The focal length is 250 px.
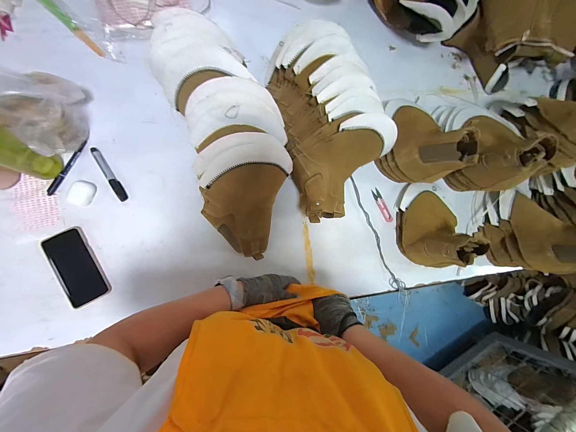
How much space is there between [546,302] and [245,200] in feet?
6.393

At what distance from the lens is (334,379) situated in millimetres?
248

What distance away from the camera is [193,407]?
0.194 meters

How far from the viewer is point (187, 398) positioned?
0.199 m

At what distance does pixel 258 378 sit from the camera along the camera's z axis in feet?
0.781

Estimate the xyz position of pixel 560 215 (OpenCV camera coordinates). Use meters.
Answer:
(0.822, -0.003, 0.749)

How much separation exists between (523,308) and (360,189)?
162.5 cm

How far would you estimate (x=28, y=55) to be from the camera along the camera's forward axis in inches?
23.13

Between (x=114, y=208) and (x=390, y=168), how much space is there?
2.283 feet

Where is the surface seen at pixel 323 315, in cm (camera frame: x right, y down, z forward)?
(6.6, 18.2, 45.6)

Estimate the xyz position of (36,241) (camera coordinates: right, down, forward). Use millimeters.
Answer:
(-541, 56, 534)

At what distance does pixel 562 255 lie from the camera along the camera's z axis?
68.0 cm

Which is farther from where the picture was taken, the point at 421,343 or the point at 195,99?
the point at 421,343

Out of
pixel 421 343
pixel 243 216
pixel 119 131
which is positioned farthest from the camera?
pixel 421 343

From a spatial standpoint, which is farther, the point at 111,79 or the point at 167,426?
the point at 111,79

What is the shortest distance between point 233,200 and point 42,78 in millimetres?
501

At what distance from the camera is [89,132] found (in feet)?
1.911

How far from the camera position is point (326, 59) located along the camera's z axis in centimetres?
54.8

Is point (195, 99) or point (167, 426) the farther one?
point (195, 99)

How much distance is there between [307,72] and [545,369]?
5.971 feet

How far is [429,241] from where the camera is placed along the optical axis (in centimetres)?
60.6

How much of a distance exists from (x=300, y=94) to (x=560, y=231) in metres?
0.789

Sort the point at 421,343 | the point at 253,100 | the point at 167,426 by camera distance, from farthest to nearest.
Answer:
the point at 421,343, the point at 253,100, the point at 167,426
